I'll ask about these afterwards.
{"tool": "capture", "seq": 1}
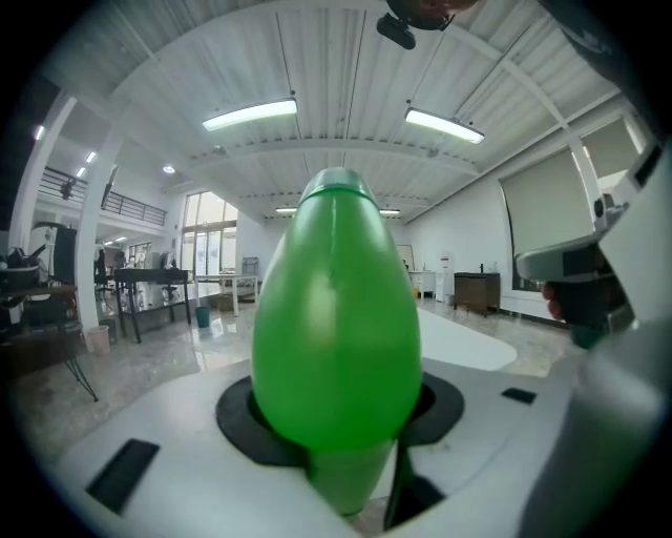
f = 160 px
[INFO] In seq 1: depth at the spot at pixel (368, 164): 2.87 meters
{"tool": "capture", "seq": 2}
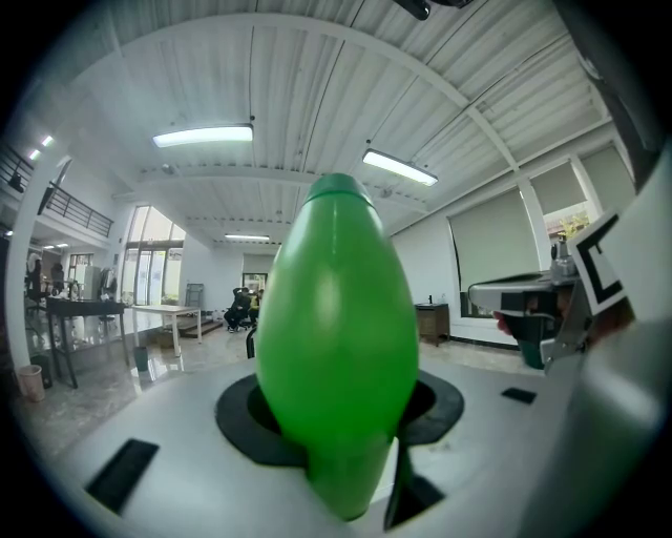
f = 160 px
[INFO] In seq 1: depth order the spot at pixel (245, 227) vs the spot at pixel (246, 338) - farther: the spot at pixel (245, 227)
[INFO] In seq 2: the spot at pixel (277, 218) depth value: 3.78 meters
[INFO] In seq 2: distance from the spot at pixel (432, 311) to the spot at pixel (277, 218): 4.15 meters
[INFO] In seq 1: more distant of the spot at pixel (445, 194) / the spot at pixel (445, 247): the spot at pixel (445, 247)
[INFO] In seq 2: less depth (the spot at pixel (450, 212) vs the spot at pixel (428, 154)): the spot at pixel (428, 154)
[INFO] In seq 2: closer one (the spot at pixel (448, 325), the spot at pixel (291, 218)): the spot at pixel (448, 325)
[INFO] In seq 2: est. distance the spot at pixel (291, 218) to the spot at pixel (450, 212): 3.79 meters
